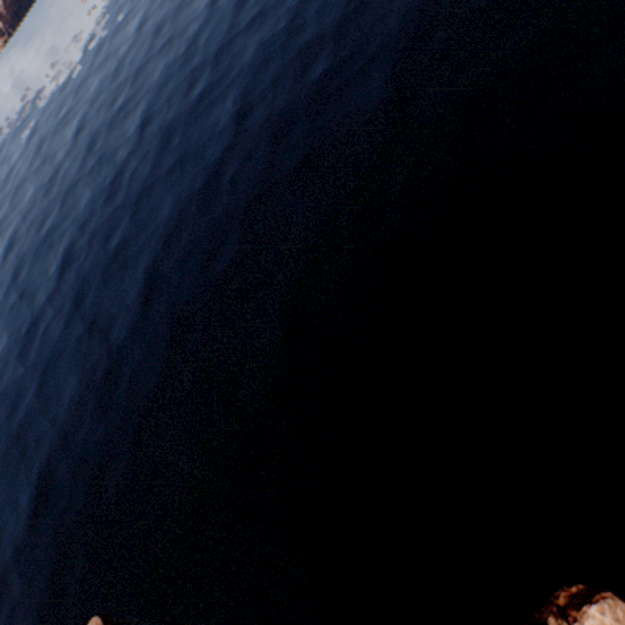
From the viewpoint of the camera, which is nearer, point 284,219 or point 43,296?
point 284,219

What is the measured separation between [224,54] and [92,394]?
4083 centimetres

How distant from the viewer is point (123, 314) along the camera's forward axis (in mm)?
50637

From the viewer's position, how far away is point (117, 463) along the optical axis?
41.8 m

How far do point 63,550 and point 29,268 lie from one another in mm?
41068

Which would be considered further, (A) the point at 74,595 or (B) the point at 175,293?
(B) the point at 175,293

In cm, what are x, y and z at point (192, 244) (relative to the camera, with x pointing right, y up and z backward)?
(-1056, 624, -4812)

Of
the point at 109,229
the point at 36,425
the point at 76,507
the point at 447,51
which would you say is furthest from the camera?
the point at 109,229

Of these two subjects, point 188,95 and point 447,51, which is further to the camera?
point 188,95

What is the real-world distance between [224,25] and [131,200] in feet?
82.2

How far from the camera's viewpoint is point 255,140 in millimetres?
48750

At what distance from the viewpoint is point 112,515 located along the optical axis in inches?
1556

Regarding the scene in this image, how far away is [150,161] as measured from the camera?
61.2 metres

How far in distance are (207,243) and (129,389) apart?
1415 centimetres

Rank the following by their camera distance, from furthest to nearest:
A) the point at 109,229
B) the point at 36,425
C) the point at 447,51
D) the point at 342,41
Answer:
the point at 109,229, the point at 36,425, the point at 342,41, the point at 447,51

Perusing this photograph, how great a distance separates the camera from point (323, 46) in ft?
158

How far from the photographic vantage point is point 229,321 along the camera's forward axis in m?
40.3

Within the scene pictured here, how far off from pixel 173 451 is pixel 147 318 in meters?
14.2

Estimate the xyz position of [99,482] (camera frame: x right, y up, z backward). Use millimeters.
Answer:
(-16333, -13368, -42152)

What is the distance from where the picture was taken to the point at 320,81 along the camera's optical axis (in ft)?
151

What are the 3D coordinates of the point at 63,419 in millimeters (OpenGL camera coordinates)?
(-22248, -9766, -49461)

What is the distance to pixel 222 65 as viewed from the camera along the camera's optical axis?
60134 millimetres

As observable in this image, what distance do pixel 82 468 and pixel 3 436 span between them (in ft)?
52.8
